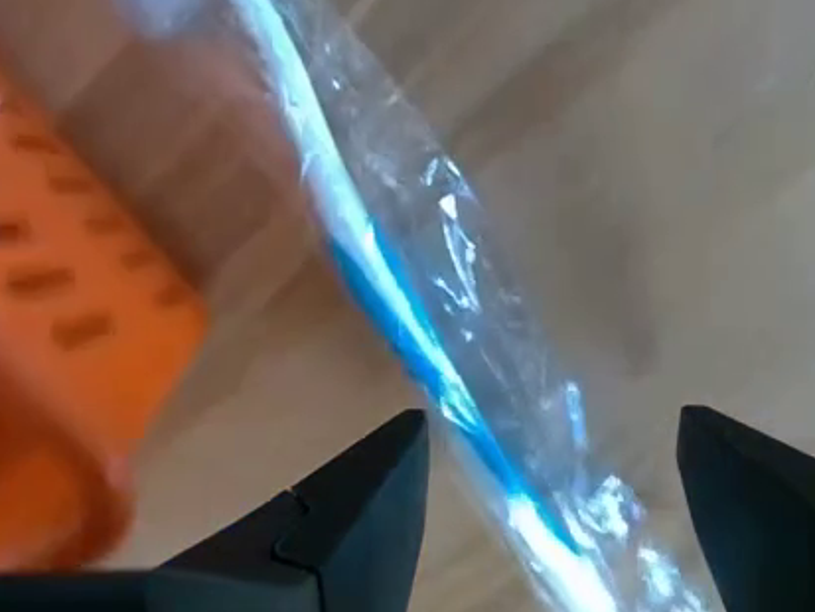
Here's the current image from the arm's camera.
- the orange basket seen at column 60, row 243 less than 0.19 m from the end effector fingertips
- yes
